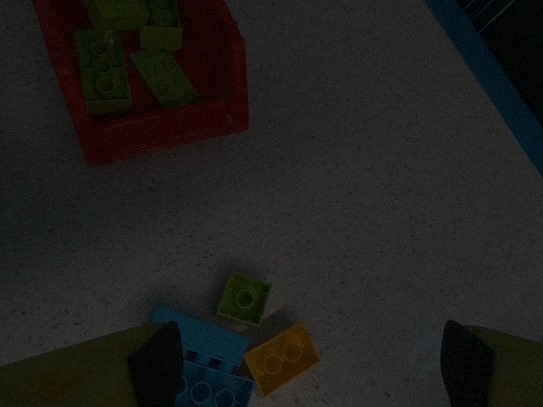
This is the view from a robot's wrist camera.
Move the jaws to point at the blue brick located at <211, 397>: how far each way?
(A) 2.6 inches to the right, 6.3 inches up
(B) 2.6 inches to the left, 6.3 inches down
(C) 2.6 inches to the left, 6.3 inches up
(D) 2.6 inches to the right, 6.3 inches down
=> B
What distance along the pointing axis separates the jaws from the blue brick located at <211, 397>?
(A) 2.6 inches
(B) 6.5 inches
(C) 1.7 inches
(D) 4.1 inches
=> D
